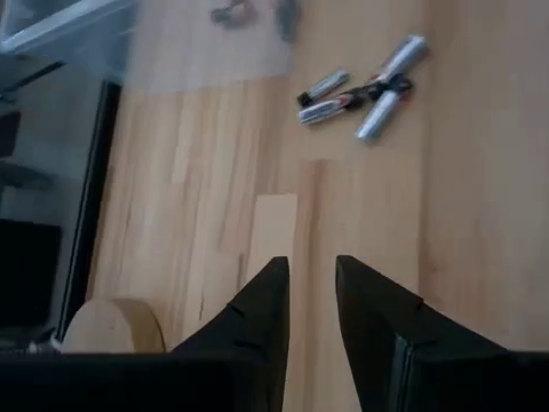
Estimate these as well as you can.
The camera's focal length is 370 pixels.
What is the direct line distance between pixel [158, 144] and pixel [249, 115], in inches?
5.2in or so.

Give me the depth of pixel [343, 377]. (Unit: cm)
It's 24.2cm away.

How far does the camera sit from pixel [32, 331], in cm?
Close to 209.2cm.

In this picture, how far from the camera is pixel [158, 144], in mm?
Roughly 416mm.

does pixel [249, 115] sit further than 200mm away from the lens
Yes

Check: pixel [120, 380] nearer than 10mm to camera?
No

